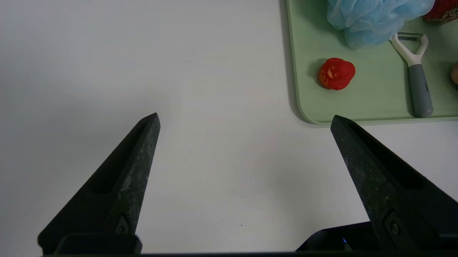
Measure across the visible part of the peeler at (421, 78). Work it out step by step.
True size ≈ 13.8 cm
Edges: (406, 32), (432, 111)
Size in the image = sqrt((432 - 406)^2 + (111 - 32)^2) = 83 px
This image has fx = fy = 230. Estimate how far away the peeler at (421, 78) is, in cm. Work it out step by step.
Depth = focal length * true size / size in the image = 230 * 13.8 / 83 = 38.2 cm
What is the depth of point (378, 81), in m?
0.36
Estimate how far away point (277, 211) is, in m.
0.30
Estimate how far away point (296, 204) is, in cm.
30.7
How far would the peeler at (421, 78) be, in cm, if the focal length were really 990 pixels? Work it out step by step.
Depth = focal length * true size / size in the image = 990 * 13.8 / 83 = 164.6 cm
